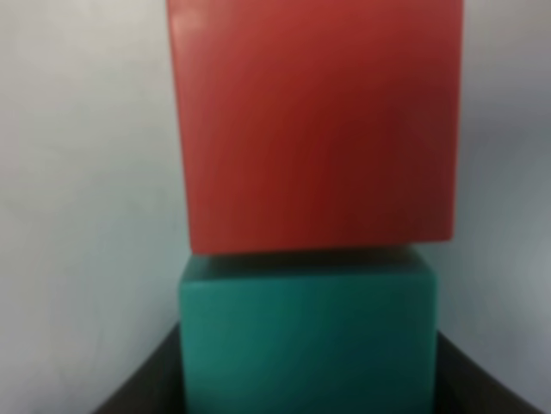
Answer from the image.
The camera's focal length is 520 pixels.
Question: What is the distance between the camera and the surface at [380, 93] in m? A rough figure will do.
Answer: 0.09

Question: Estimate the distance from the camera to the teal cube seen at [306, 341]. (Unit: m) A rough figure will do.
Answer: 0.10

Question: Distance of the red cube seen at [314, 121] from the lens in m? A rough figure will do.
Answer: 0.09

Question: Guess how far the surface at [498, 29] is from the lens. (Unit: m) A rough figure will do.
Answer: 0.11

Question: Can you tell how far the surface at [381, 252] is from the camera in m? A rough figure will do.
Answer: 0.10

Question: Does the camera see the surface at [91, 280] from a shorter distance than the surface at [377, 138]? Yes or no?
Answer: No.

